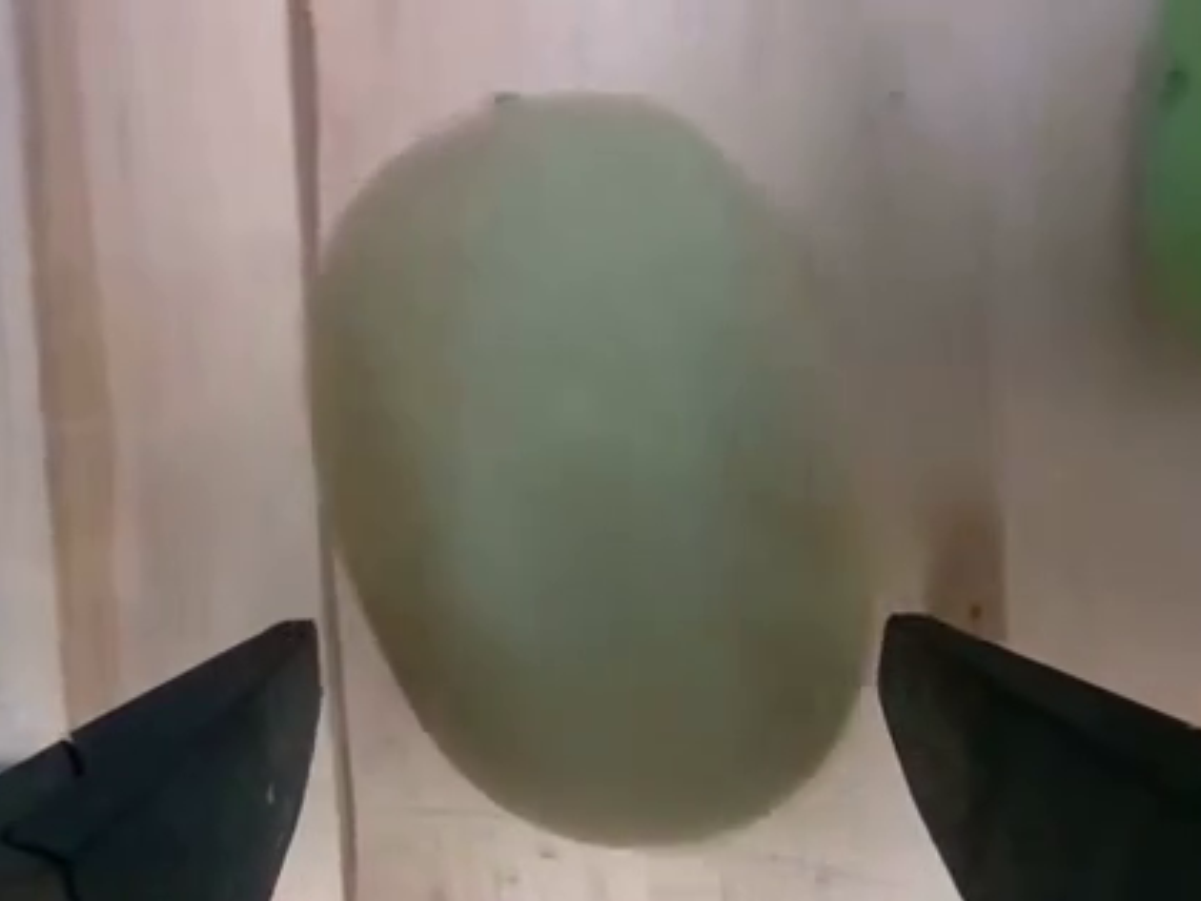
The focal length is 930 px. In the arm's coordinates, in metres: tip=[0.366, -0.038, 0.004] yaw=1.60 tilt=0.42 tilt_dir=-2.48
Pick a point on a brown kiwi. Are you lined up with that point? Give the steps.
Brown kiwi: at (570, 430)
Going straight down, the gripper lands at: (637, 653)
Gap right in the image ≈ -0.008 m
Gap up in the image ≈ 0.028 m
Image right, in the arm's axes = (cos(yaw), sin(yaw)) = (cos(1.60), sin(1.60)) = (-0.029, 1.000)
Image up, in the arm's axes = (-sin(yaw), cos(yaw)) = (-1.000, -0.029)
Move = gap right × image right + gap up × image up = -0.008 × (-0.029, 1.000) + 0.028 × (-1.000, -0.029) = (-0.028, -0.009) m
New position = tip + move = (0.366, -0.038) + (-0.028, -0.009) = (0.338, -0.047) m
Length of the move = √((-0.028)² + (-0.009)²) = 0.029 m
Lined up (within 0.02 m)? 0.029 ≥ 0.02, so no
